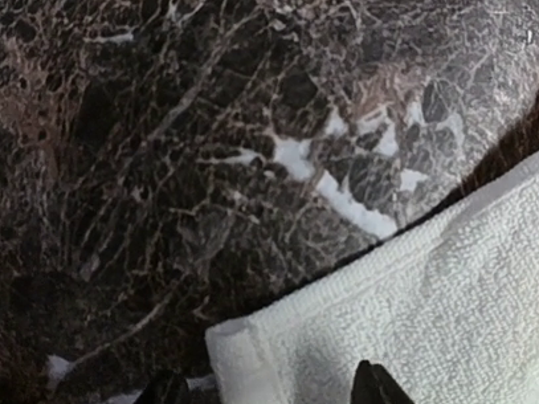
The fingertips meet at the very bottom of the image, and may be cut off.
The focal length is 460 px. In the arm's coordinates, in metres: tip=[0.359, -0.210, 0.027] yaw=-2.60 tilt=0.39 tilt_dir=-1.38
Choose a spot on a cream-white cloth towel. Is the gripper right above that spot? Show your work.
Cream-white cloth towel: pixel (533, 314)
Spot straight below the gripper: (268, 373)
Error right in the image ≈ 0.074 m
Error up in the image ≈ 0.006 m
Image right, in the arm's axes = (cos(yaw), sin(yaw)) = (cos(-2.60), sin(-2.60)) = (-0.857, -0.516)
Image up, in the arm's axes = (-sin(yaw), cos(yaw)) = (0.516, -0.857)
Move = error right × image right + error up × image up = 0.074 × (-0.857, -0.516) + 0.006 × (0.516, -0.857) = (-0.060, -0.043) m
Goal = tip + move = (0.359, -0.210) + (-0.060, -0.043) = (0.299, -0.253) m
Distance to move = √((-0.060)² + (-0.043)²) = 0.074 m
Lined up (within 0.02 m)? 0.074 ≥ 0.02, so no
